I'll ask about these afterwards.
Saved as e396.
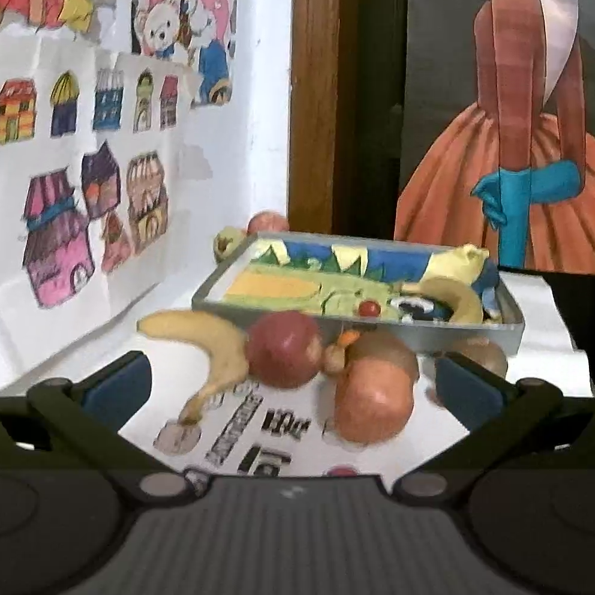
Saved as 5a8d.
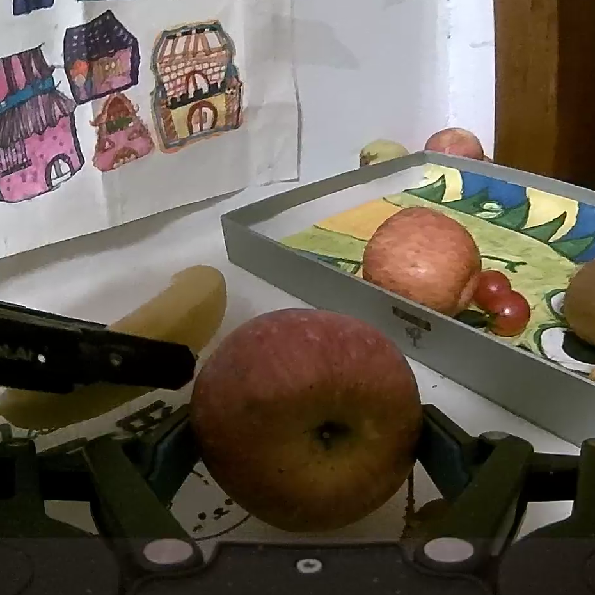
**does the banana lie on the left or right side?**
Left

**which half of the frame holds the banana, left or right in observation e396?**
Right

